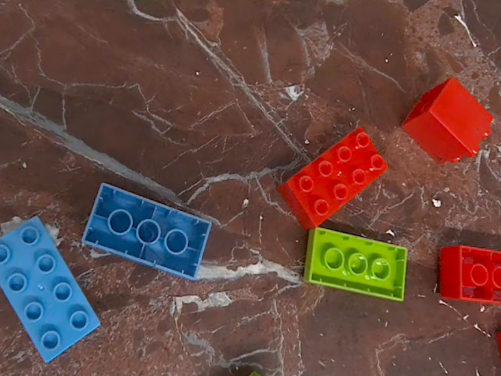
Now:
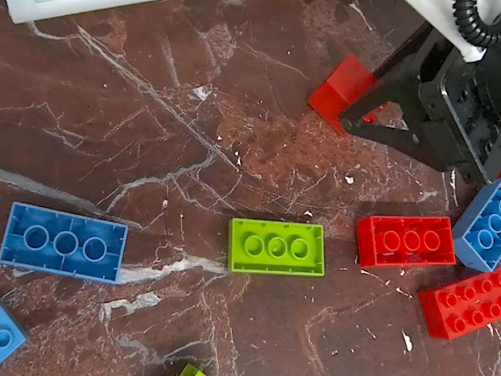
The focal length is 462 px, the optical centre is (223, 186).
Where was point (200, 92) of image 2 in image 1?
[292, 92]
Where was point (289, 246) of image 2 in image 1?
[370, 265]
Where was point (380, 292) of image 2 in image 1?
[456, 325]
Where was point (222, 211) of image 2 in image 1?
[302, 218]
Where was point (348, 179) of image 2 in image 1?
[435, 202]
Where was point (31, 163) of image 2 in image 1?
[118, 144]
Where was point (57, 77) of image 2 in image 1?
[151, 59]
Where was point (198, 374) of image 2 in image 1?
out of view
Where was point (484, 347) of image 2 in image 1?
out of view
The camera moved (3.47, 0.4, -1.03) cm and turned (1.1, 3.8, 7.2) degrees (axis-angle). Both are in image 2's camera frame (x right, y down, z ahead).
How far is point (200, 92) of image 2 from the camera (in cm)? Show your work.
Match in image 1: (292, 92)
Lens distortion: small, but non-square pixels can throw off triangulation
Estimated depth ≈ 32.5 cm
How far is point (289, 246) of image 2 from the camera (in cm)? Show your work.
Match in image 1: (370, 265)
Lens distortion: small
Corrected for the turn = (370, 265) rotated by (-1.1, -3.8, -7.2) degrees = (346, 256)
Disparity in x = 346 − 289 = 57 px
Pixels from centre = 346 − 223 = 123 px
Depth = (focal length × move right − pixels from centre × move ahead) / disparity = (462 × 3.47 − 123 × (-1.03)) / 57 = (1603.14 − (-126.69)) / 57 = 1729.83 / 57 = 30.3 cm
